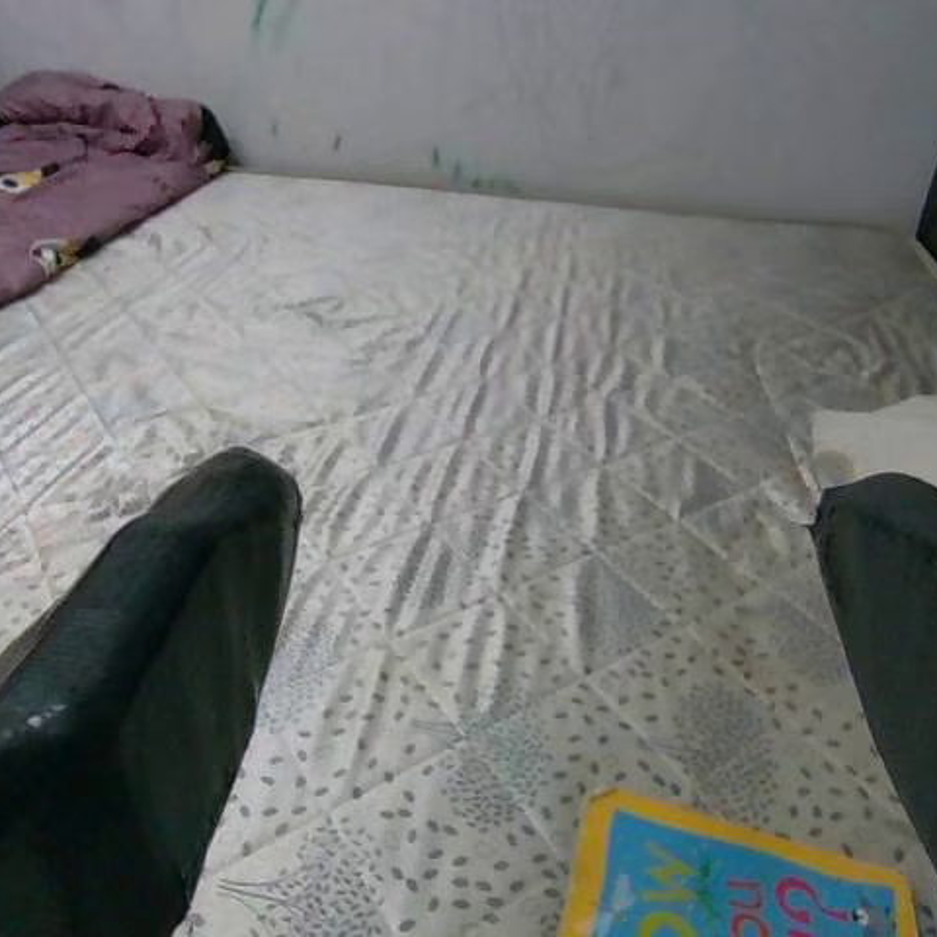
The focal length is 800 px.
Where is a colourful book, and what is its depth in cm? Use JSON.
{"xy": [736, 875], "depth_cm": 46.3}
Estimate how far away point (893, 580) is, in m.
0.09
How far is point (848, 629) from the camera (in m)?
0.10
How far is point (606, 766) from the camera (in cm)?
52.1
